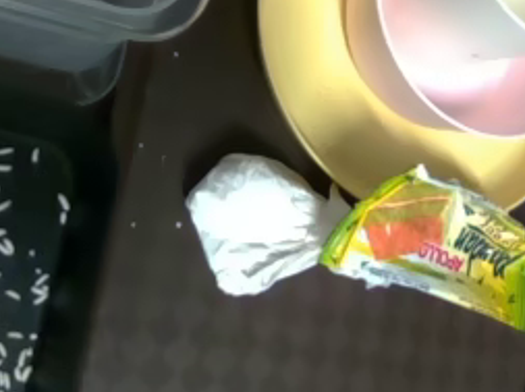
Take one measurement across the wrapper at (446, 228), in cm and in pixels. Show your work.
True size ≈ 4.9 cm
Endpoints: (427, 294), (460, 184)
Size in the image = √((460 - 427)² + (294 - 184)²) = 115 px
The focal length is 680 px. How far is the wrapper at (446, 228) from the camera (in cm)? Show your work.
Distance = focal length × true size / size in the image = 680 × 4.9 / 115 = 29.0 cm
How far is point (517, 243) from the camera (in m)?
0.308
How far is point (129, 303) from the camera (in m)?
0.271
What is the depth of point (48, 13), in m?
0.177
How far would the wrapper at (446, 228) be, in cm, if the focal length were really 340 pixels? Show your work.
Distance = focal length × true size / size in the image = 340 × 4.9 / 115 = 14.5 cm
